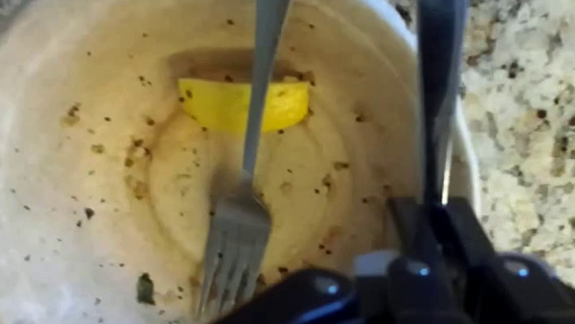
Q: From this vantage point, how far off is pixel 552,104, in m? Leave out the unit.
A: 0.29
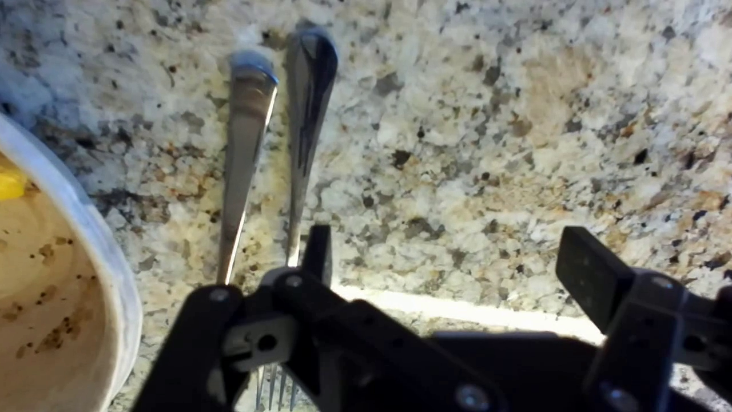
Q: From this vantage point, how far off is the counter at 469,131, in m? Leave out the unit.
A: 0.21
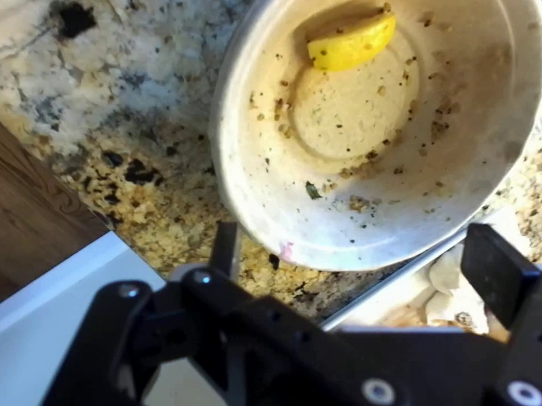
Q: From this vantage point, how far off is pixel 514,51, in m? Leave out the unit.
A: 0.24
